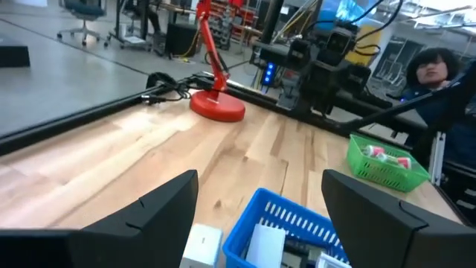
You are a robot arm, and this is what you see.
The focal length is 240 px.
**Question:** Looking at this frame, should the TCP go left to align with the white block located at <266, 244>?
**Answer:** no

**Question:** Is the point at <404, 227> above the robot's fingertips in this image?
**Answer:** No.

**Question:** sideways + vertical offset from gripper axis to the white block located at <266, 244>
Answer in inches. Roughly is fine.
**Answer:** Move the gripper 1in right and 5in down.

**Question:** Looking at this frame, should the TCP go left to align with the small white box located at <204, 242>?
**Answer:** yes

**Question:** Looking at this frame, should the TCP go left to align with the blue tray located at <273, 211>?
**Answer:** no

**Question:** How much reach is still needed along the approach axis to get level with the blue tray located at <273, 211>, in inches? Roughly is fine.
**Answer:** Roughly 6in ahead of the tips.

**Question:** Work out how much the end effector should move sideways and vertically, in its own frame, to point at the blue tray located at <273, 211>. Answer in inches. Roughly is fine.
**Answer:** The gripper should go 1in right and 5in down.

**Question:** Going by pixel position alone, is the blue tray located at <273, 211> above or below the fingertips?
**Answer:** In the picture, the blue tray located at <273, 211> is below the fingertips.

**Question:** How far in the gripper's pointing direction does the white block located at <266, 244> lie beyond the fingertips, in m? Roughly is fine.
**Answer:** Estimated 0.10m.

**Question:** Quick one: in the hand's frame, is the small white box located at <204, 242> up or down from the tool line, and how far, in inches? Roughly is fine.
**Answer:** The gripper should go 5in down.

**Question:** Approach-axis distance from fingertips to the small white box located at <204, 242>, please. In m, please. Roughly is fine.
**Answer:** 0.11m.

